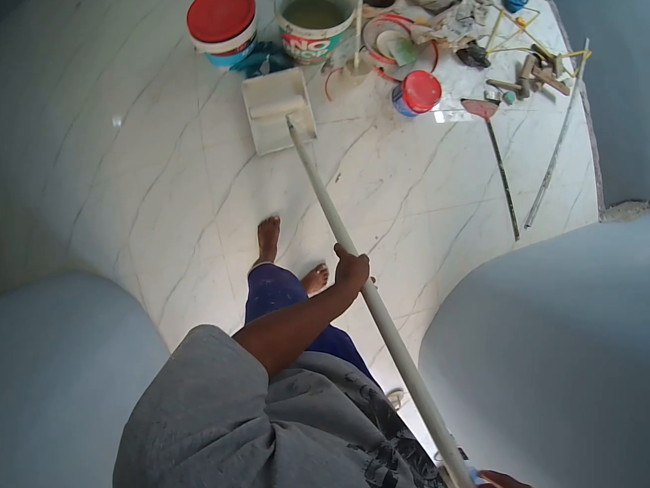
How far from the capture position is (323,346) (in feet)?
1.842

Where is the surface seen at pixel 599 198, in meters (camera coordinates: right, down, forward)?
(2.026, -0.335, 1.551)

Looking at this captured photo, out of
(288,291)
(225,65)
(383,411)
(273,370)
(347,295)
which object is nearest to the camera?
(383,411)

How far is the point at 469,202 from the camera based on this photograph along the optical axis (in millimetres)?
1418

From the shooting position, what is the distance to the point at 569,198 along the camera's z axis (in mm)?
1497

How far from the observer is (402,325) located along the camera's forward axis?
149.9cm

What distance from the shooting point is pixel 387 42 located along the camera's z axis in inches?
48.61

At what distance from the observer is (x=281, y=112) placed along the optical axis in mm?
1207

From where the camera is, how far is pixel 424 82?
1.120 metres

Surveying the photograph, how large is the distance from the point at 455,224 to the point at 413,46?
3.092ft

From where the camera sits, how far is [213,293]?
135.5 centimetres

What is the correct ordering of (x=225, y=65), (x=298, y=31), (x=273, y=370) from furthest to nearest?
(x=225, y=65) → (x=298, y=31) → (x=273, y=370)

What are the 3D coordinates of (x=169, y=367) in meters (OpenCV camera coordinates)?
(-0.144, 0.113, 0.238)

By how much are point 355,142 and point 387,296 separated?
75.0 cm

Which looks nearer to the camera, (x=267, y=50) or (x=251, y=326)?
(x=251, y=326)

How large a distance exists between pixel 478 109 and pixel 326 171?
878 mm

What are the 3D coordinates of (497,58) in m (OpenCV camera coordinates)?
(0.966, -1.071, 1.302)

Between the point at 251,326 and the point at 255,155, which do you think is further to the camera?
the point at 255,155

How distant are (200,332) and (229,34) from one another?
1106mm

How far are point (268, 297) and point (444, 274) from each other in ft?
3.452

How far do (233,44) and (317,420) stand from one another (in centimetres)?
126.2

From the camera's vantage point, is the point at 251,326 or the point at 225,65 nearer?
the point at 251,326

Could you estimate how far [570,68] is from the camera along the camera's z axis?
4.411 feet
